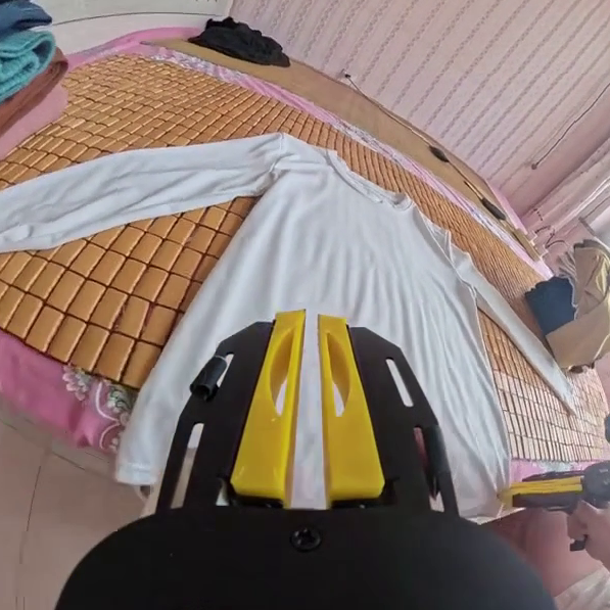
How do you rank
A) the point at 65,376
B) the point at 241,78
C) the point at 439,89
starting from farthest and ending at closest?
the point at 439,89 > the point at 241,78 > the point at 65,376

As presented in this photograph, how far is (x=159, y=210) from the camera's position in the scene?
0.335 metres

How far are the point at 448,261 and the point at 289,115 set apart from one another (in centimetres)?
60.6

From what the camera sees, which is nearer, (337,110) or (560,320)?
(560,320)

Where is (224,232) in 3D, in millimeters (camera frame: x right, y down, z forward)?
(-107, -95, 366)

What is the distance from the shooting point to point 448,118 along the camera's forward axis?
169.3cm

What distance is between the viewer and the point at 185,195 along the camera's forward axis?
1.203 ft

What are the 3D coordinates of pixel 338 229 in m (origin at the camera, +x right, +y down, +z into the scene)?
(0.057, -0.129, 0.482)

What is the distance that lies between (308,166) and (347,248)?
23.5 cm

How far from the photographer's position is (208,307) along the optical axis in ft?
0.916

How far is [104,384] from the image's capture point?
0.211 m

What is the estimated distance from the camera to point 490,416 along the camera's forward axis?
1.297 ft

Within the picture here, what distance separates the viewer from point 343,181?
1.987 feet

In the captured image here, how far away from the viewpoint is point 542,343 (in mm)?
674

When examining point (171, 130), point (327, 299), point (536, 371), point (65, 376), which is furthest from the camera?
point (536, 371)

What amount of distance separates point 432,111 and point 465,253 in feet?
5.534

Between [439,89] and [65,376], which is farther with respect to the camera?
[439,89]

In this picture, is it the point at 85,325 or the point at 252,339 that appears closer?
the point at 252,339

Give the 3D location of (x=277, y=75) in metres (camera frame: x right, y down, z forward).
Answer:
(-0.134, -1.030, 1.057)

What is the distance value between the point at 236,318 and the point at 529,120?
101.20 inches

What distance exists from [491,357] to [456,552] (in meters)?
0.579

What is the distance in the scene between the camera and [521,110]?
147.7cm

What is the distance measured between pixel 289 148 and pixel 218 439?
2.019 feet
